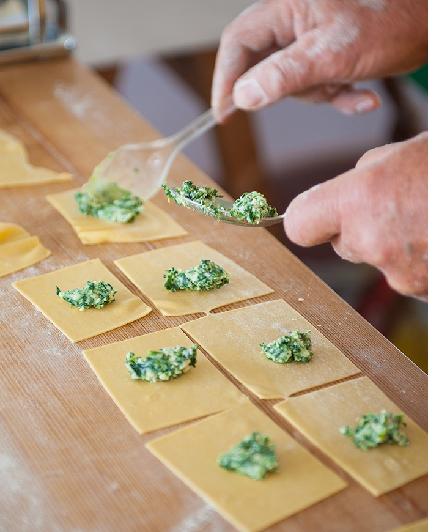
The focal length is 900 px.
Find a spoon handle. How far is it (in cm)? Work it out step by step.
Location: (202, 124)
Endpoints: (171, 143), (233, 103)
Span in the image = √((233 - 171)² + (143 - 103)²) = 74 px
Physical span ≈ 4.7 cm
Depth = focal length · physical span / span in the image = 900 · 4.7 / 74 = 57.2 cm
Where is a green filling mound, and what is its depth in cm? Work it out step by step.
Location: (214, 208)
Endpoints: (163, 189), (277, 213)
Span in the image = √((277 - 163)² + (213 - 189)²) = 116 px
Physical span ≈ 6.0 cm
Depth = focal length · physical span / span in the image = 900 · 6.0 / 116 = 46.6 cm
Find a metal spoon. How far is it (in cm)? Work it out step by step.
Location: (154, 155)
Endpoints: (113, 181), (235, 107)
Span in the image = √((235 - 113)² + (181 - 107)²) = 143 px
Physical span ≈ 9.0 cm
Depth = focal length · physical span / span in the image = 900 · 9.0 / 143 = 56.6 cm
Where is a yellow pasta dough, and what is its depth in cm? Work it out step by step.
Location: (250, 358)
Endpoints: (180, 325), (359, 372)
Span in the image = √((359 - 180)² + (372 - 325)²) = 185 px
Physical span ≈ 9.4 cm
Depth = focal length · physical span / span in the image = 900 · 9.4 / 185 = 45.7 cm
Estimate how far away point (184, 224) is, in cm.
55.4
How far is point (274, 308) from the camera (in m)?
0.49
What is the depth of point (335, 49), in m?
0.56
